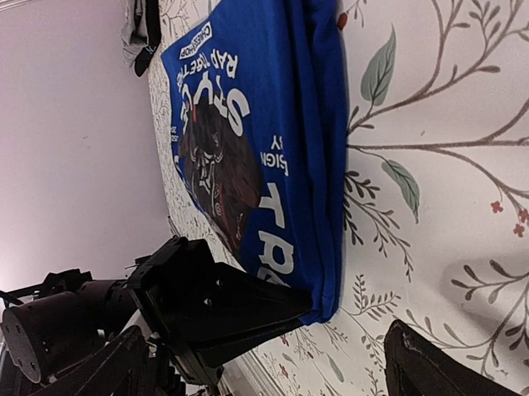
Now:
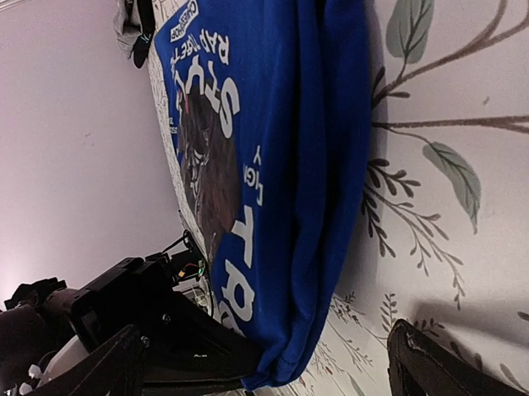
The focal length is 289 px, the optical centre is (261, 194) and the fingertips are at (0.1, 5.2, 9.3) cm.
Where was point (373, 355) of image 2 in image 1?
[347, 331]
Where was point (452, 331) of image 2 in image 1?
[406, 300]
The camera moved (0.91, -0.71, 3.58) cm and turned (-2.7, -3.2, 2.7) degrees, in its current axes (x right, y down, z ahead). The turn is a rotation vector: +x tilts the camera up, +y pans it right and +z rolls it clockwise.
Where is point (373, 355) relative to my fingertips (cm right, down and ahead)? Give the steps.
Same point in image 1: (347, 331)
Lens distortion: too large to triangulate
Depth by eye ≈ 12.4 cm
Right of the camera ≈ 5.7 cm
Down from the camera ≈ 8.2 cm
From the fingertips = (right, down, depth) - fingertips = (5.7, 8.2, 12.4) - (0.1, 5.2, 9.3) = (5.6, 3.0, 3.1) cm
Would closing now pinch that exact spot? no
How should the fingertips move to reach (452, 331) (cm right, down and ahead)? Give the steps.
Same point in image 1: (406, 300)
Lens distortion: too large to triangulate
Depth by eye ≈ 7.5 cm
Right of the camera ≈ 6.5 cm
Down from the camera ≈ 4.6 cm
From the fingertips = (right, down, depth) - fingertips = (6.5, 4.6, 7.5) - (0.1, 5.2, 9.3) = (6.4, -0.6, -1.8) cm
Would closing now pinch that exact spot? no
